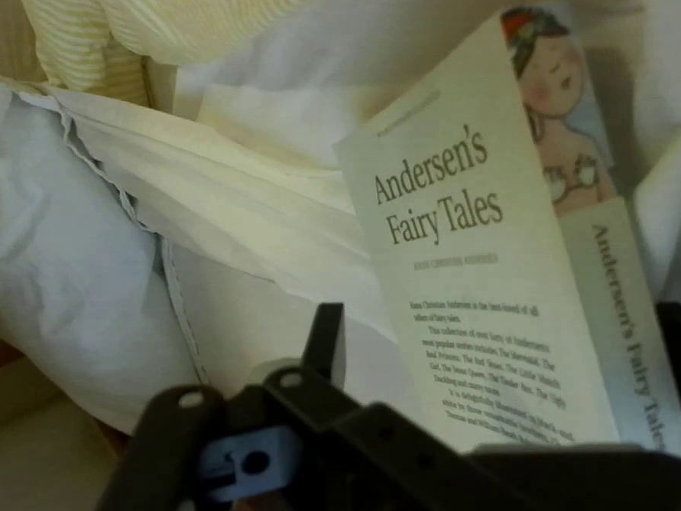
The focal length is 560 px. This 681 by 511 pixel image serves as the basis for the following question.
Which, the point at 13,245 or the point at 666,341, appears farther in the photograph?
the point at 13,245

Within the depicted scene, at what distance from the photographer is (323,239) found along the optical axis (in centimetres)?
29.6

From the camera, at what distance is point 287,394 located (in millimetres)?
111

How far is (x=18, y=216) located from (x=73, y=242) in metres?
0.052

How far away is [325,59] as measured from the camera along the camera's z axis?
26.0 centimetres

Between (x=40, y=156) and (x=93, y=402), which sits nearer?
(x=40, y=156)

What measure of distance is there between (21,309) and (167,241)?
6.34 inches

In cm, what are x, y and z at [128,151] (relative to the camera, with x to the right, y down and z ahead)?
(-17.4, -8.6, 48.2)

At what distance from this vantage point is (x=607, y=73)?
0.134m

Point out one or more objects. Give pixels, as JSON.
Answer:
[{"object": "book", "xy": [467, 240]}]

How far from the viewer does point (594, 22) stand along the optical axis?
133 mm

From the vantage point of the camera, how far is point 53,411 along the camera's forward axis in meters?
1.220

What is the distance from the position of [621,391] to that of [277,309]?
32.2 centimetres

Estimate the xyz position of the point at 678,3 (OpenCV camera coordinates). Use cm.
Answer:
(7.1, -5.3, 11.1)

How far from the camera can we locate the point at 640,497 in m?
0.081

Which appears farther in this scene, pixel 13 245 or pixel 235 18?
pixel 13 245

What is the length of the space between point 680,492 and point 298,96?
0.254 metres

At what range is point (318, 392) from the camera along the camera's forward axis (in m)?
0.111
